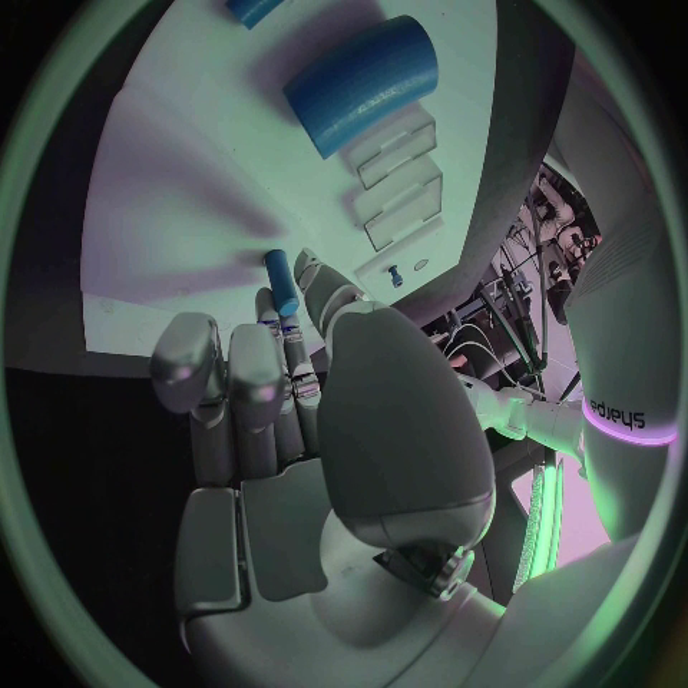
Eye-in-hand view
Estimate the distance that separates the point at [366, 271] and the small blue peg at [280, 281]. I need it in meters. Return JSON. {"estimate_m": 0.118}
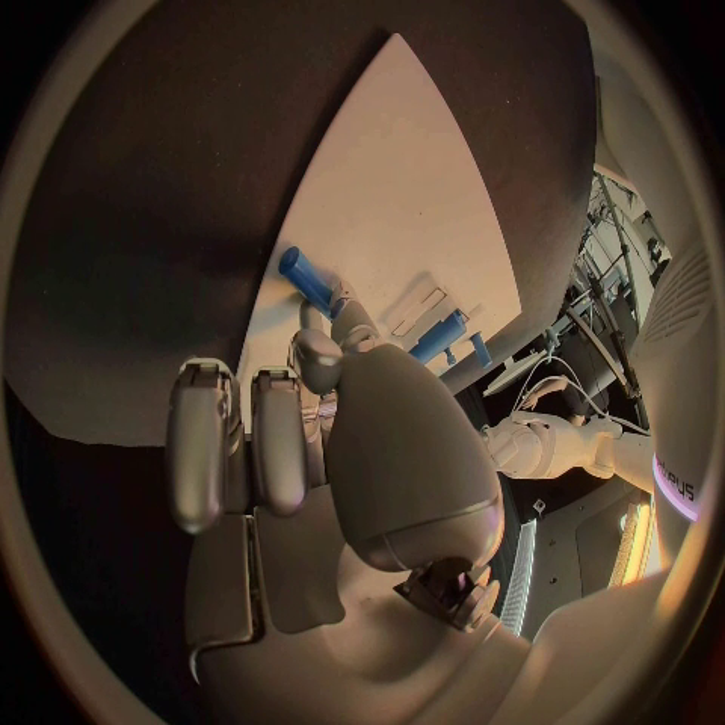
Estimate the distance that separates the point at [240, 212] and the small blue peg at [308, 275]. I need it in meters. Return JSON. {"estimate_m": 0.045}
